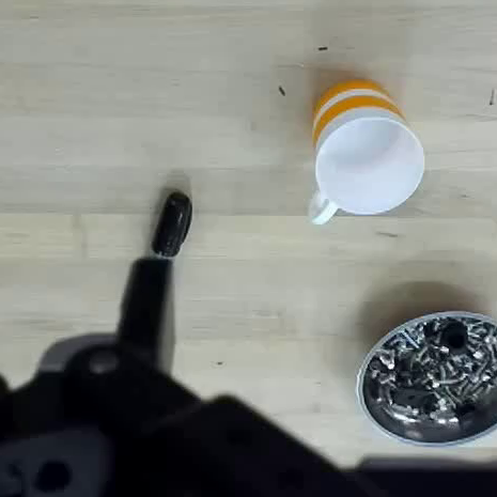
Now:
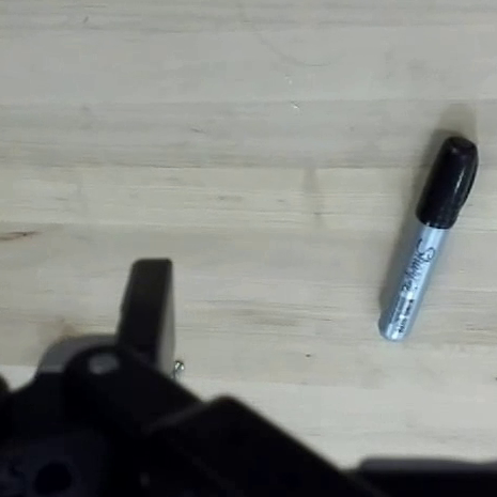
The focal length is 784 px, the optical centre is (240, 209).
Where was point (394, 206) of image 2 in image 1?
[137, 241]
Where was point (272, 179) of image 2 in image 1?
[48, 221]
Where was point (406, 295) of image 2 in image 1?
hidden
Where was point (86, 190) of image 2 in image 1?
out of view
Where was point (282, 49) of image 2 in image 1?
[53, 130]
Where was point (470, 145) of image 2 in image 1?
[186, 198]
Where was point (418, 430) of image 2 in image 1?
hidden
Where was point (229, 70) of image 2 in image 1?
[14, 142]
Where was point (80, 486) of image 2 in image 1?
on the gripper
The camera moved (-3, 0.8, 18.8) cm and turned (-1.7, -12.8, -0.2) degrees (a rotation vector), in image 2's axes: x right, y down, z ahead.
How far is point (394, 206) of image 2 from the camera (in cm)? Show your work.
Same point in image 1: (137, 241)
Lens distortion: small
Corrected for the turn = (137, 241) rotated by (1.7, 12.8, 0.2) degrees = (313, 217)
Shift in x = 313 − 394 = -81 px
Pixels from centre = 313 − 240 = 73 px
Depth = (focal length × move right − pixels from centre × move ahead) / shift = (784 × (-3) − 73 × 18.8) / (-81) = (-2352 − 1372.4) / (-81) = -3724.4 / (-81) = 46.0 cm
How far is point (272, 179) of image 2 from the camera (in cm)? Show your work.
Same point in image 1: (48, 221)
Lens distortion: small
Corrected for the turn = (48, 221) rotated by (1.7, 12.8, 0.2) degrees = (227, 197)
Shift in x = 227 − 272 = -45 px
Pixels from centre = 227 − 240 = -13 px
Depth = (focal length × move right − pixels from centre × move ahead) / shift = (784 × (-3) − (-13) × 18.8) / (-45) = (-2352 − (-244.4)) / (-45) = -2107.6 / (-45) = 46.8 cm
